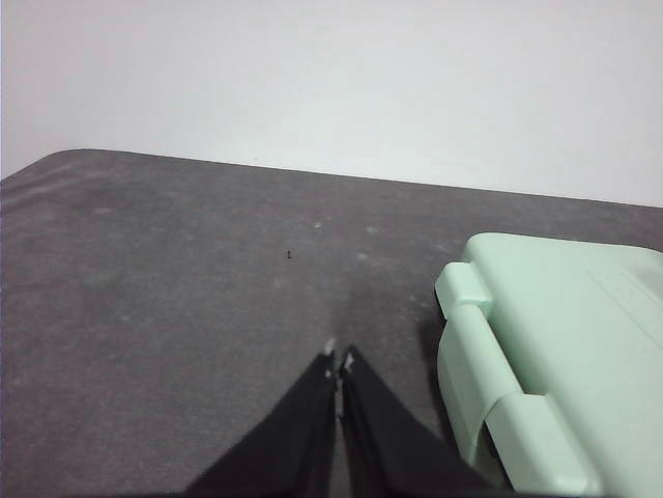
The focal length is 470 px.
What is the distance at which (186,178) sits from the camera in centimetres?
62.9

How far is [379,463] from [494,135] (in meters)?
0.698

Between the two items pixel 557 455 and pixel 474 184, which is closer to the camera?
pixel 557 455

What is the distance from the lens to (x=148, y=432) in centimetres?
26.7

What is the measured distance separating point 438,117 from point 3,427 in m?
0.612

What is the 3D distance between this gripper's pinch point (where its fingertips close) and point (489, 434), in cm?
13.6

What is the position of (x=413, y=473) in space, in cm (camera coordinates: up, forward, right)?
(-3.3, 6.9, 1.1)

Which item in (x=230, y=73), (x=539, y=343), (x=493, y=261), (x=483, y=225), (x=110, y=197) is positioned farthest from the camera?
(x=230, y=73)

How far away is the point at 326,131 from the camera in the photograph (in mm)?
689

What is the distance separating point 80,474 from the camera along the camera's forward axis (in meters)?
0.240

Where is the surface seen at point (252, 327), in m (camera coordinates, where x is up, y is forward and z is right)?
(-0.060, 0.362, -0.067)

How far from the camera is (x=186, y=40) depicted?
62.4 centimetres

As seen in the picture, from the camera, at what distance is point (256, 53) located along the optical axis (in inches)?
24.96

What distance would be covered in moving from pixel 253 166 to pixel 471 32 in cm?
35.5

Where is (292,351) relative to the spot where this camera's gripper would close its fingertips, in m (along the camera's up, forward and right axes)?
(-0.044, 0.220, -0.035)

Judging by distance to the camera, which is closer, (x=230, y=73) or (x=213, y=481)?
(x=213, y=481)

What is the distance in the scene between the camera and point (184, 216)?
0.523 metres

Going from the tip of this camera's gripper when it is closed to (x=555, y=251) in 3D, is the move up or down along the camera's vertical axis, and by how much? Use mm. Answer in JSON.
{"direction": "up", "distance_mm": 28}

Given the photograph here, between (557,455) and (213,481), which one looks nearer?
(213,481)

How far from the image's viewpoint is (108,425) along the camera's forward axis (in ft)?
0.878

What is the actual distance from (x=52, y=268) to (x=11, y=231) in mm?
88

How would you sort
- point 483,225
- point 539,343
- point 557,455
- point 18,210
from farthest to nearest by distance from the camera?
point 483,225
point 18,210
point 539,343
point 557,455

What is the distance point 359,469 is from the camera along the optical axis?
0.290 feet

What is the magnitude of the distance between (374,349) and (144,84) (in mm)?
512

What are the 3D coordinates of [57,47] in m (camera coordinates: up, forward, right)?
(0.267, 0.621, -0.371)

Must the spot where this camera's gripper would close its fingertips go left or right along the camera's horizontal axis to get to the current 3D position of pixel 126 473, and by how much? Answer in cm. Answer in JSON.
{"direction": "left", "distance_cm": 11.0}

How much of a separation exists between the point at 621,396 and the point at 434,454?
6.89 inches
